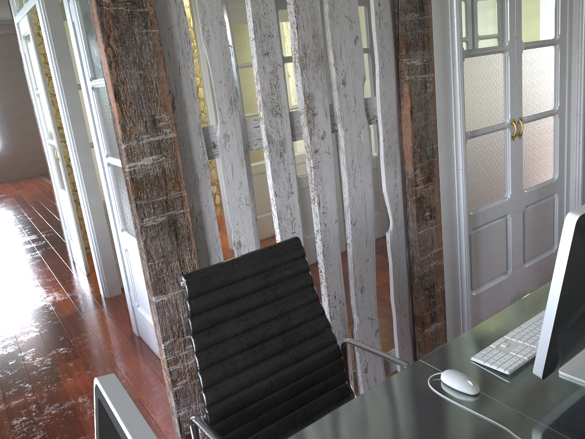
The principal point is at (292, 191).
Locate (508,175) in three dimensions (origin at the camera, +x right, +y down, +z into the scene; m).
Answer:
(1.23, -0.09, 2.88)

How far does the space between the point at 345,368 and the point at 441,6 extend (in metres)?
1.63

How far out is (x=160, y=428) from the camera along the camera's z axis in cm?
237

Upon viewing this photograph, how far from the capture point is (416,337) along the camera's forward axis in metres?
2.59

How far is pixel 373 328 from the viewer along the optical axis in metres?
2.39

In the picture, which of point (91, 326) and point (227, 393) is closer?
point (227, 393)

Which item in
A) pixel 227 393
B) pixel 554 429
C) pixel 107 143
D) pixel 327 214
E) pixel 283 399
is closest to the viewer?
pixel 554 429

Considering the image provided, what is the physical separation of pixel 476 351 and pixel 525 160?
1.87 m

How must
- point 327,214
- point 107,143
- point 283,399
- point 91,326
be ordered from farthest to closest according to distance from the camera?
point 91,326 → point 107,143 → point 327,214 → point 283,399

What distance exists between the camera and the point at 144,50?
1.57 m

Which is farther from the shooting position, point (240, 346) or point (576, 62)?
point (576, 62)

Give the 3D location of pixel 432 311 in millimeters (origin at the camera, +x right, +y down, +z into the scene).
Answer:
(711, 611, 2563)

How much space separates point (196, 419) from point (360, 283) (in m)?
1.10

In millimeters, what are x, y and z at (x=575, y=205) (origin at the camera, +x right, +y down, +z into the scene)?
(1820, 92, 3251)

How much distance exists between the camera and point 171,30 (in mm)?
1651

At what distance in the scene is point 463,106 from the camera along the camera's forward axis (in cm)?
244

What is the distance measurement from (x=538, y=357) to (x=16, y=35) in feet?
16.3

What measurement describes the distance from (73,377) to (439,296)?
2.08m

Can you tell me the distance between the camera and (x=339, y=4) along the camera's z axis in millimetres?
2026

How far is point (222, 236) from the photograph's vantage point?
506 centimetres

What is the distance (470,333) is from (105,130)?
7.20ft

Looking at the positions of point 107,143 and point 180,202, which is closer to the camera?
point 180,202

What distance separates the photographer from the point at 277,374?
5.12 feet
